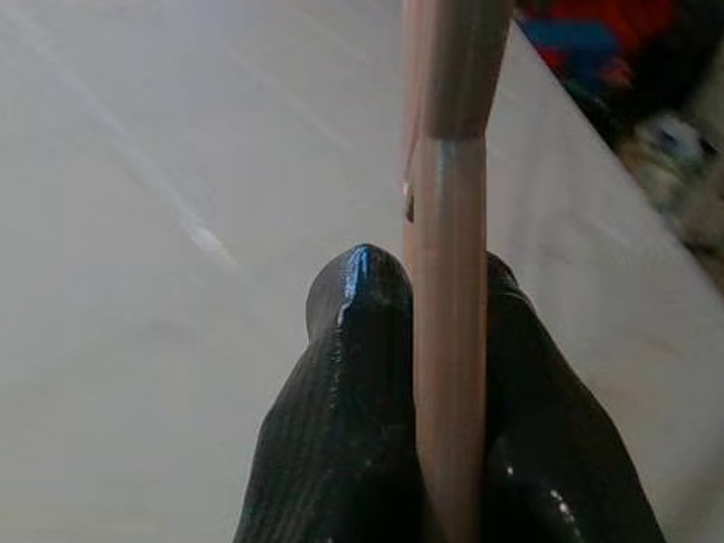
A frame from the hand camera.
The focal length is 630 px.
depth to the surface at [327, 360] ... 65 mm
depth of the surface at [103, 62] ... 307 mm
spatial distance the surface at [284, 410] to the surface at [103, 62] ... 297 mm
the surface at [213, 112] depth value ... 303 mm
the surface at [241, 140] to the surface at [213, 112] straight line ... 26 mm
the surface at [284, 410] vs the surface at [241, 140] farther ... The surface at [241, 140]
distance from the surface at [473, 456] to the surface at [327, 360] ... 17 mm
